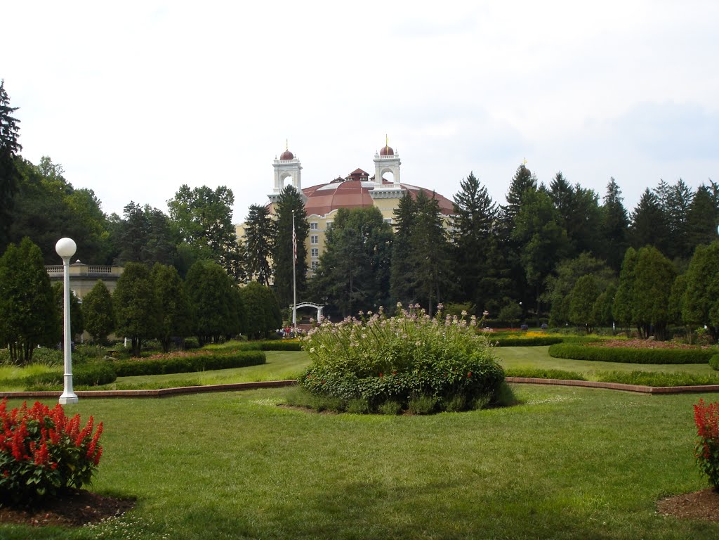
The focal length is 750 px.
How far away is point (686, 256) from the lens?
68750mm

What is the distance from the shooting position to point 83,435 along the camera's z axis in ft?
21.8

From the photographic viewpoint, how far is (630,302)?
123ft

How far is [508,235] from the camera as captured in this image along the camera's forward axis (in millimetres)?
68812

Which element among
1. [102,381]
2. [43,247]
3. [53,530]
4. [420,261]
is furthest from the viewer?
[420,261]

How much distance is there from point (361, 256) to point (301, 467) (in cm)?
6507

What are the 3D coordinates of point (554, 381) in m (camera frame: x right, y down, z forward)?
(4.60, 2.63, 17.81)

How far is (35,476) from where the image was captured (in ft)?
20.2

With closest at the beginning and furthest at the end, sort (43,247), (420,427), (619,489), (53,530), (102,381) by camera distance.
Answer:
(53,530) < (619,489) < (420,427) < (102,381) < (43,247)

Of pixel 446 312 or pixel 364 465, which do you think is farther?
pixel 446 312

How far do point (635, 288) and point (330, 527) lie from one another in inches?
1307

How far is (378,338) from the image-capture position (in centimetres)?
1439

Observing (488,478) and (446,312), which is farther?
(446,312)

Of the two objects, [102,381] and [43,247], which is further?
[43,247]

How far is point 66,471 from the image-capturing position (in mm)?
6398

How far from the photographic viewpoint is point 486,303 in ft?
202

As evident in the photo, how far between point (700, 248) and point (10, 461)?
30.8 metres

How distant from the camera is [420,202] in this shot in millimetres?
65938

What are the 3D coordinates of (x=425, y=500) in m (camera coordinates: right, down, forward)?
(0.62, 2.17, 7.12)

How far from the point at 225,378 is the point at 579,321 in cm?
3209

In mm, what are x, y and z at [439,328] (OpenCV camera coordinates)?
(1597, 1161, 15125)

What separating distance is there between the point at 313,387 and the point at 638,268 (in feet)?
87.7

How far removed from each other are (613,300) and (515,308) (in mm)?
15576
